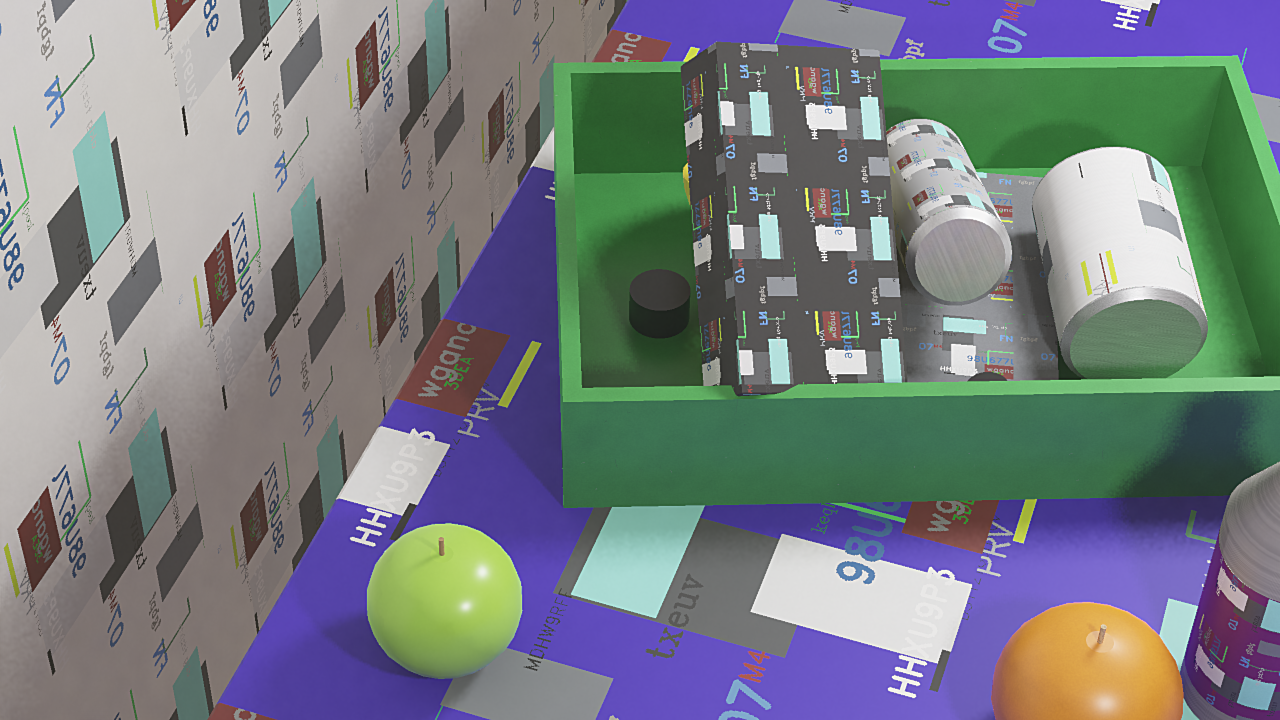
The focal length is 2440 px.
**What depth would a depth sensor at the camera report for the cap at (659, 303)?
A: 63.0 cm
B: 127.6 cm
C: 15.4 cm
D: 31.1 cm**
B

**From the camera, how far is the can at (944, 216)?
A: 561.1 cm
B: 119.4 cm
C: 55.1 cm
D: 258.8 cm**
B

**How far apart, point to point, are the cap at (659, 303) and the can at (944, 216)?
A: 33.8 cm
B: 16.7 cm**
B

**I want the depth gap: how far behind the spot at pixel (721, 259) is the spot at pixel (202, 502)?
A: 111.9 cm
B: 52.2 cm**
B

